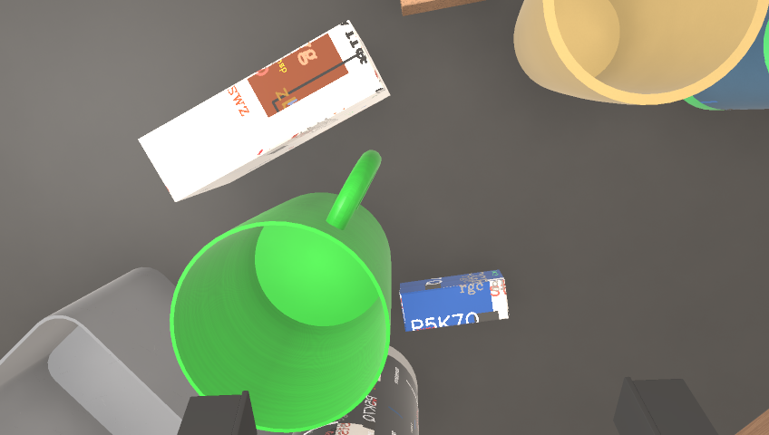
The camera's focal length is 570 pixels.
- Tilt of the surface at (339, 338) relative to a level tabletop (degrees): 88
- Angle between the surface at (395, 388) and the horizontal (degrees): 90
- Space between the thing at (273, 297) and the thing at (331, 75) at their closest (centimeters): 2.2
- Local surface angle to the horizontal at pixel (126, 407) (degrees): 0
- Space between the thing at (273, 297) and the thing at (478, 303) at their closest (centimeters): 0.7
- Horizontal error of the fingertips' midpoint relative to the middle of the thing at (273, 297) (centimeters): 7.0
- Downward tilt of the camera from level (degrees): 80
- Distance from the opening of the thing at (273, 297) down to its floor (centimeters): 11.7
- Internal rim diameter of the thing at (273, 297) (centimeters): 9.2
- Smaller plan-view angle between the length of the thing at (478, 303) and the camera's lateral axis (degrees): 9
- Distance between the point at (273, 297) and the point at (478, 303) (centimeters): 13.0
